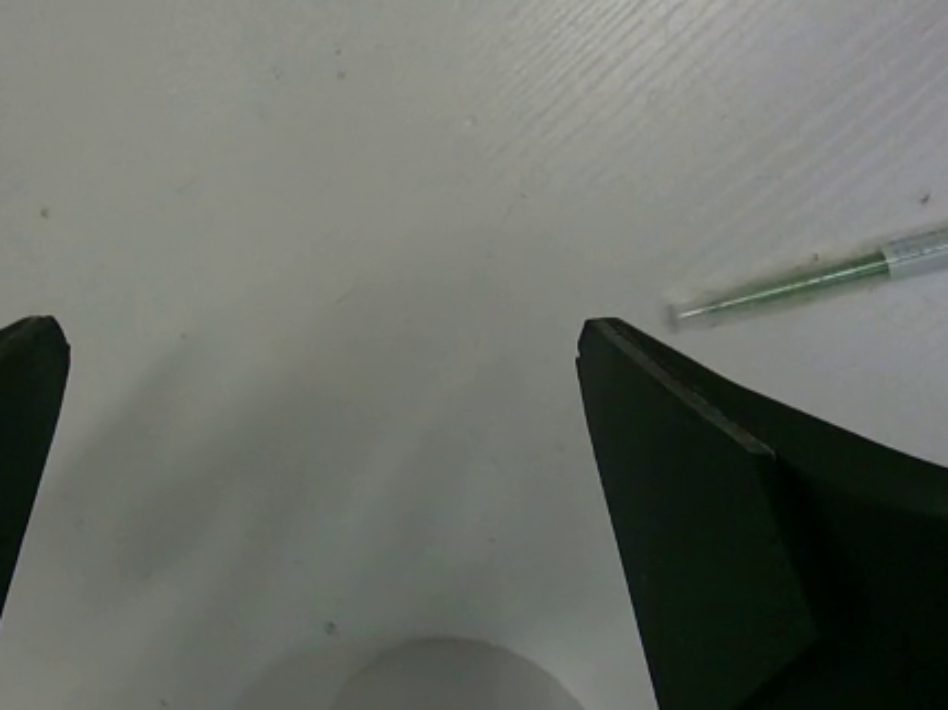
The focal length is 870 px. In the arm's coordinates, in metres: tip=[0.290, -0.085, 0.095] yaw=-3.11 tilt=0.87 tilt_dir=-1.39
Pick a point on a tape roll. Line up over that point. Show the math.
Tape roll: at (461, 695)
Spot straight below the gripper: (395, 289)
Gap right in the image ≈ 0.021 m
Gap up in the image ≈ -0.104 m
Image right, in the arm's axes = (cos(yaw), sin(yaw)) = (cos(-3.11), sin(-3.11)) = (-1.000, -0.032)
Image up, in the arm's axes = (-sin(yaw), cos(yaw)) = (0.032, -1.000)
Move = gap right * image right + gap up * image up = 0.021 * (-1.000, -0.032) + (-0.104) * (0.032, -1.000) = (-0.024, 0.103) m
Goal = tip + move = (0.290, -0.085) + (-0.024, 0.103) = (0.266, 0.018) m
Distance to move = sqrt((-0.024)^2 + 0.103^2) = 0.106 m
Lined up already (within 0.02 m)? 0.106 >= 0.02, so no
